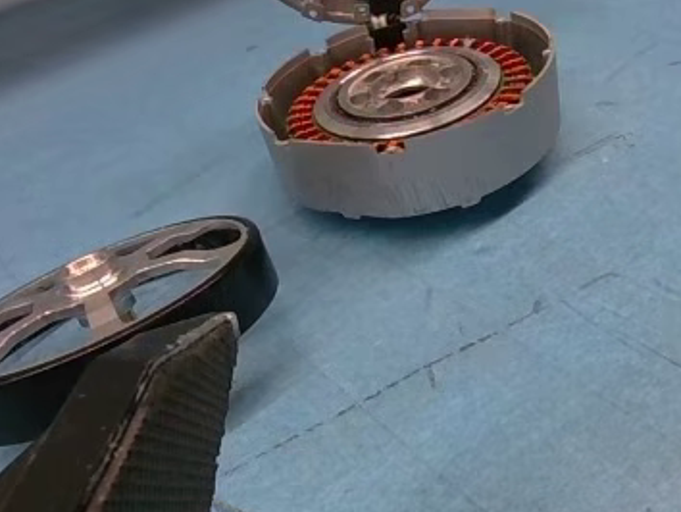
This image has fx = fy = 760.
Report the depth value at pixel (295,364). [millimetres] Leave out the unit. 189
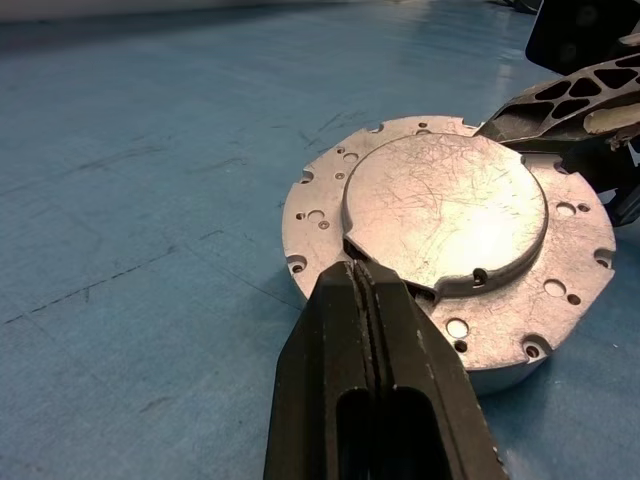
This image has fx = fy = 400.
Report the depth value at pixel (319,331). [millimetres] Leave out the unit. 70
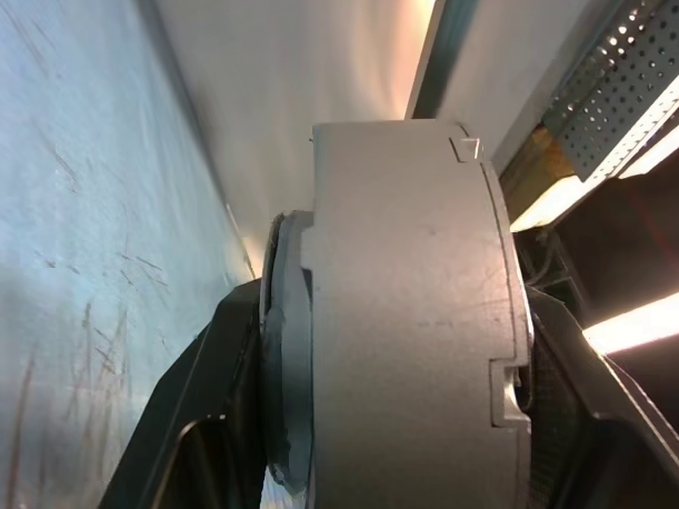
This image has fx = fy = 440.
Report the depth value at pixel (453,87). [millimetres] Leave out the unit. 816
